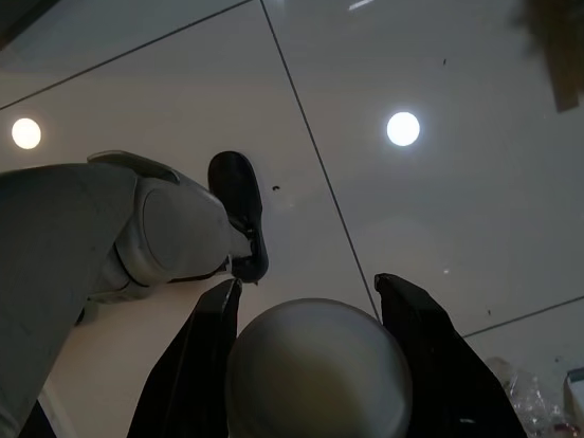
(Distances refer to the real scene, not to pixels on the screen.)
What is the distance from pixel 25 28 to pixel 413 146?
1.859 feet

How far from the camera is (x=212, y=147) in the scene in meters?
0.60

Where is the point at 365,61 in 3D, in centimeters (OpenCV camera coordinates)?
(9.9, -21.2, 57.8)

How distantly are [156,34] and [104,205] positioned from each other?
0.46 meters

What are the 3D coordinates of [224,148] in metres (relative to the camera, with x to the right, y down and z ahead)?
(-0.096, -0.100, 0.603)

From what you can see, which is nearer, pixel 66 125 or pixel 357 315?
pixel 357 315

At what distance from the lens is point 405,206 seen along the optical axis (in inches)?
23.92

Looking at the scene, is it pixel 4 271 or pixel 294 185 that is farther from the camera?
pixel 294 185

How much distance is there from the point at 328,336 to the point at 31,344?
114 millimetres

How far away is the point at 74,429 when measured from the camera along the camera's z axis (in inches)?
26.15

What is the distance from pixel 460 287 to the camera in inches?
24.37

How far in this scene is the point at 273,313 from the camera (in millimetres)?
85

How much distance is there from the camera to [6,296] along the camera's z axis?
13.5 centimetres

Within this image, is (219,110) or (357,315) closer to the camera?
(357,315)

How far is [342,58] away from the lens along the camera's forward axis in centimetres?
57.9

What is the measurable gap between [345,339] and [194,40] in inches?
22.99

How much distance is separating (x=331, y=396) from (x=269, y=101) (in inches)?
21.81

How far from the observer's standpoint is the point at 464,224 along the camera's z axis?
60.8 cm

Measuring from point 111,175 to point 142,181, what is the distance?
3.2 centimetres

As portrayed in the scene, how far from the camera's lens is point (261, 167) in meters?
0.60

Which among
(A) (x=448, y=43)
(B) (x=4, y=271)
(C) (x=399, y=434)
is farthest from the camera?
(A) (x=448, y=43)

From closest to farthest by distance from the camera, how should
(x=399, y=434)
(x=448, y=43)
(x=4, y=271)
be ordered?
(x=399, y=434), (x=4, y=271), (x=448, y=43)

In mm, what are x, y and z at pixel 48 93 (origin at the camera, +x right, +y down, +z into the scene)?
(-350, -180, 593)
